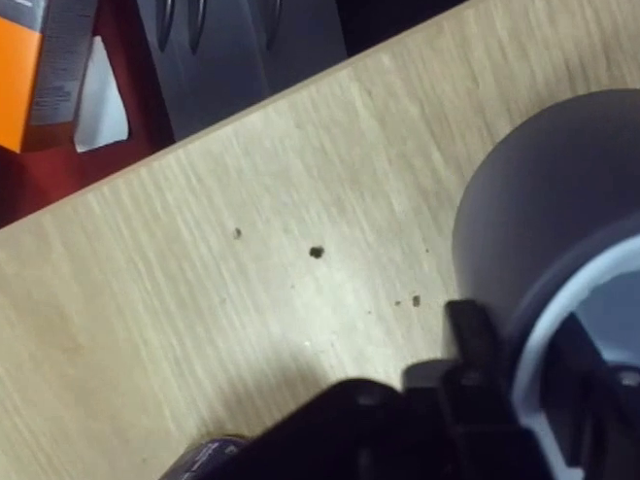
What's the z-distance of the bowl seen at 598,173 from the camera?
(a) 15 cm (b) 10 cm (c) 22 cm (d) 32 cm

(a) 15 cm

What's the z-distance of point 554,355 from the camera?
(a) 14 cm (b) 10 cm

(a) 14 cm

What's the z-distance of point 230,334 from the camera?
(a) 16 cm (b) 63 cm (c) 32 cm

(c) 32 cm

What's the z-distance of point 210,199 from the camera?
(a) 54 cm (b) 31 cm

(b) 31 cm

